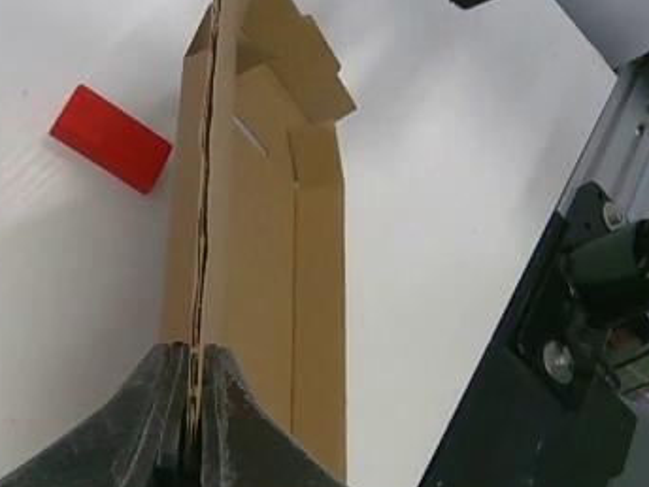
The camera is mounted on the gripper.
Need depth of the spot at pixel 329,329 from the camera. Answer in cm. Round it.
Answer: Approximately 40 cm
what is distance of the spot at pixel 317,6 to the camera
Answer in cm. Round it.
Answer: Approximately 51 cm
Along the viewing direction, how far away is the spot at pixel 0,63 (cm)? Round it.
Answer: Approximately 36 cm
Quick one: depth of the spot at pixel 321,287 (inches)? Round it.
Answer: Approximately 16 in
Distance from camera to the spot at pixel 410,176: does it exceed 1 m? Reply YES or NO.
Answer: NO
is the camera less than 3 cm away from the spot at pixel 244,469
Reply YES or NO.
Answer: NO
